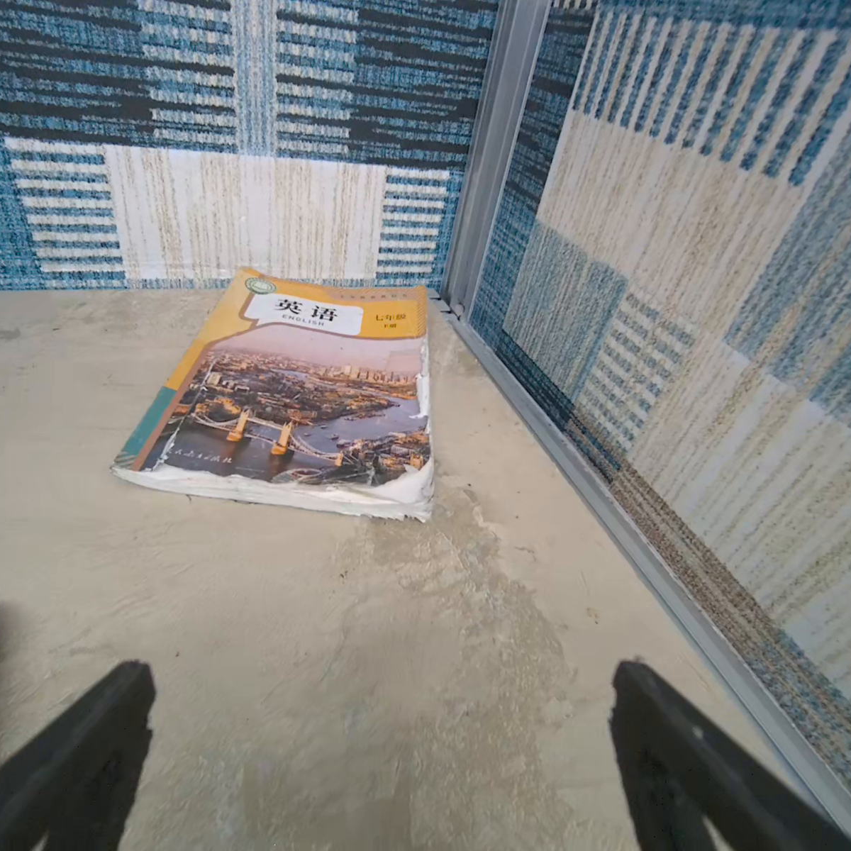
how far till the fingertips are even with the textbook near (x=298, y=398)
Tell me briefly.
Still 24.5 cm.

Is the textbook near (x=298, y=398) left or right of the gripper, and by how much? Tell me briefly.
6.2 cm left, approximately.

